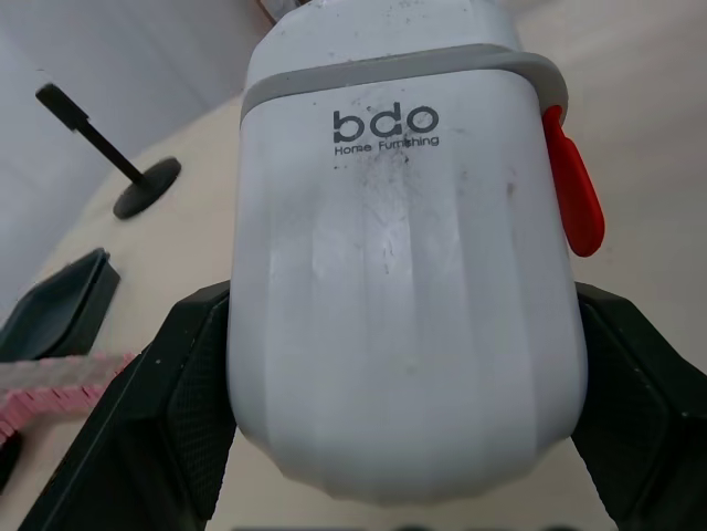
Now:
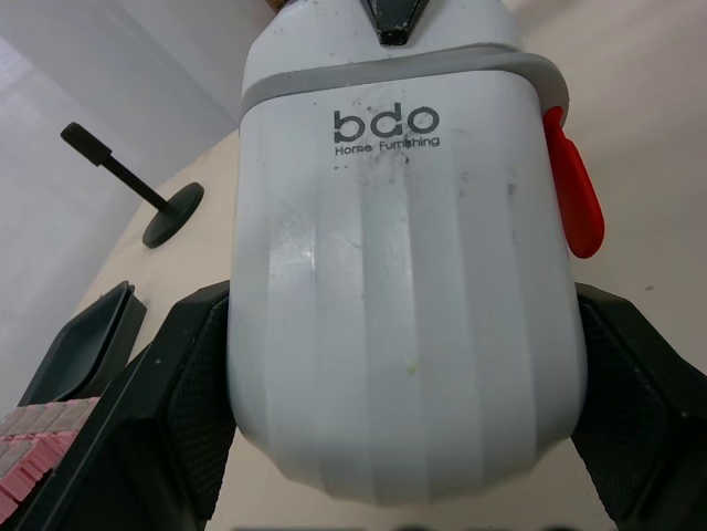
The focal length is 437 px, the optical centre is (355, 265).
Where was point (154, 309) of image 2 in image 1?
[128, 278]
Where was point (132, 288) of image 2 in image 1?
[106, 255]
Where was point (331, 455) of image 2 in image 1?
moved
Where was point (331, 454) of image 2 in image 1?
moved
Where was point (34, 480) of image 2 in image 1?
[5, 435]
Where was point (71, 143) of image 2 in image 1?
[46, 104]
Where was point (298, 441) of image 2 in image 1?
moved
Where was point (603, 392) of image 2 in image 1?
on the gripper
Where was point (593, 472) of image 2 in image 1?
on the gripper
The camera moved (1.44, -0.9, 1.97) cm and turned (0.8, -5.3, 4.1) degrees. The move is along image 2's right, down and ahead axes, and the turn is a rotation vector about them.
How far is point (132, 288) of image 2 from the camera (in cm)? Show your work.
Same point in image 1: (106, 255)
Lens distortion: small
Without the rotation = (106, 255) rotated by (-0.8, 5.3, -4.1) degrees = (157, 277)
Shift in x = 157 − 132 = 25 px
Pixels from centre = 157 − 355 = -198 px
Depth = (focal length × move right − pixels from centre × move ahead) / shift = (437 × 1.44 − (-198) × 1.97) / 25 = (629.28 − (-390.06)) / 25 = 1019.34 / 25 = 40.8 cm
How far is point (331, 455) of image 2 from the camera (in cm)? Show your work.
Same point in image 1: it moved, so can't triangulate
Depth by eye ≈ 6.4 cm
